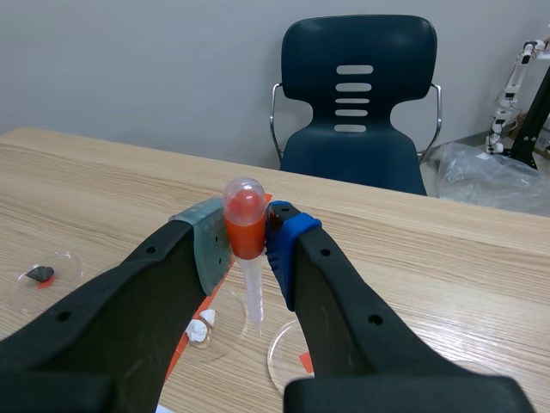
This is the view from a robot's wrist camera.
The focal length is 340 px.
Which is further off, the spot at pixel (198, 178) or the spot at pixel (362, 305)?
The spot at pixel (198, 178).

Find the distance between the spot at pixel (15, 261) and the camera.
48.3 cm.

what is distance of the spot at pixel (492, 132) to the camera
152.5 cm.

